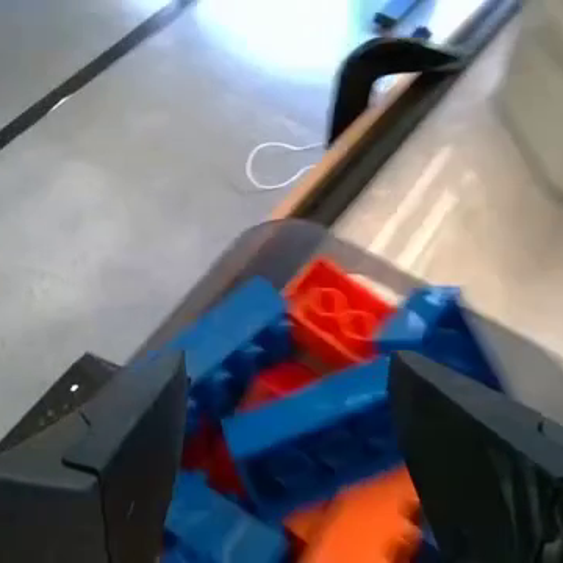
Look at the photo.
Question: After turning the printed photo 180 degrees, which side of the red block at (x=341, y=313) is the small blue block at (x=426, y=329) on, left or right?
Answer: Left

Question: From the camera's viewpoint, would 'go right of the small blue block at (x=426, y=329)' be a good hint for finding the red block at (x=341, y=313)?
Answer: No

